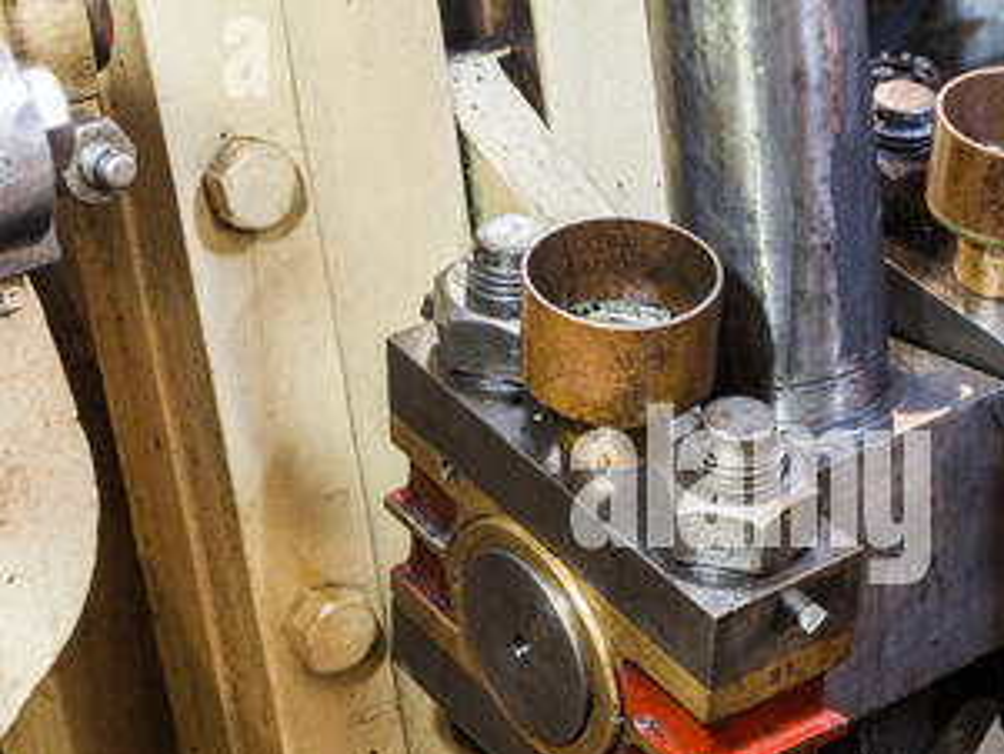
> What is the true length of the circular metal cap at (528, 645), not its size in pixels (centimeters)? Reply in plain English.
The maximum extent of the circular metal cap at (528, 645) is roughly 10.0 centimeters.
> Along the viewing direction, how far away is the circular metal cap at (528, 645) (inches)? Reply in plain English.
Seen from the camera, the circular metal cap at (528, 645) lies at a depth of 58.7 inches.
